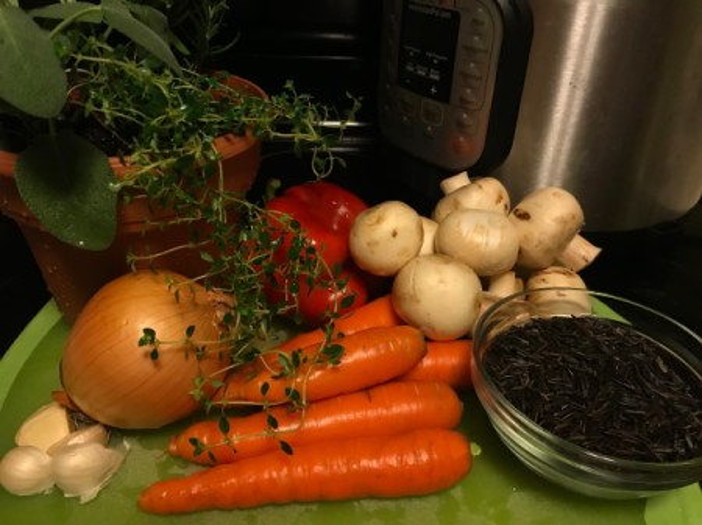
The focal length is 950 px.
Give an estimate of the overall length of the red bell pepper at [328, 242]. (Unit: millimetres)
87
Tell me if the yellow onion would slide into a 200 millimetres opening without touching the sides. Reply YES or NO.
YES.
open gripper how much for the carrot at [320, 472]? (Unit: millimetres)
29
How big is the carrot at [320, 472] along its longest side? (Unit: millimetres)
170
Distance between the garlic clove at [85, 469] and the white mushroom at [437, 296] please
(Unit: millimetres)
205
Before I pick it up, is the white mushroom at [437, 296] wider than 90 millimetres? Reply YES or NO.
NO.
